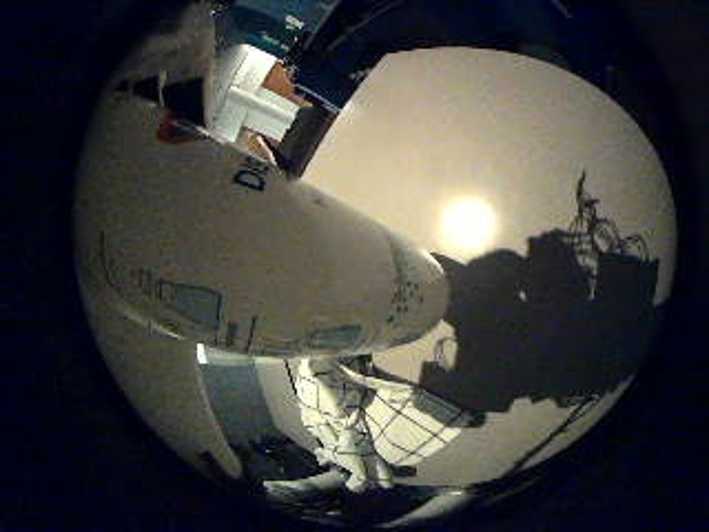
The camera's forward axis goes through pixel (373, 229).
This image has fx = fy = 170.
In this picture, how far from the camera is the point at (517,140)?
12.0 centimetres.
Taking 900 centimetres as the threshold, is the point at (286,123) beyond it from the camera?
No.
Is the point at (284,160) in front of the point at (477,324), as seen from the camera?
No.
